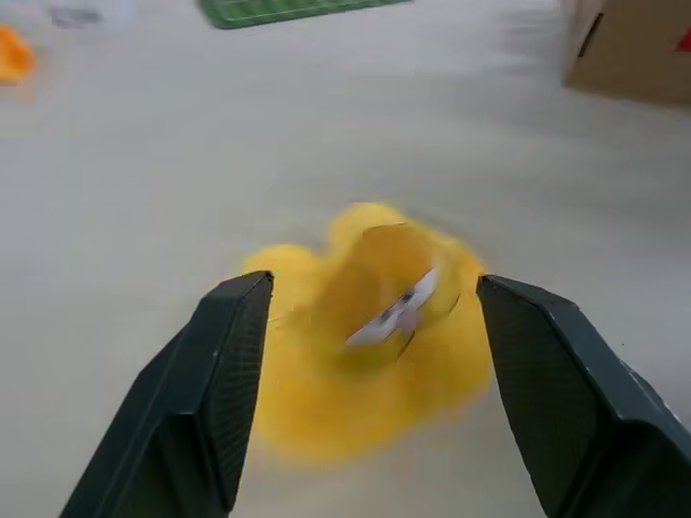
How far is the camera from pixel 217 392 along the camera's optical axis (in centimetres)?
6.3

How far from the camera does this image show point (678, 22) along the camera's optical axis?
0.269 metres

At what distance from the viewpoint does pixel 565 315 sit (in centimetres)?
7.2

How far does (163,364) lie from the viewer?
64 millimetres

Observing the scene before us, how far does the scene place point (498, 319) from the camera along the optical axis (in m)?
0.095

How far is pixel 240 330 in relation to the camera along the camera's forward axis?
7.4 centimetres

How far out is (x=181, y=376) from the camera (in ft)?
0.202

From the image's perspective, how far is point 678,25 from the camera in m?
0.270

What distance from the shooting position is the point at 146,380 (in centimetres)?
6.3

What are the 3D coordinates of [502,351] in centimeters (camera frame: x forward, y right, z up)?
(9.3, 3.4, -2.0)
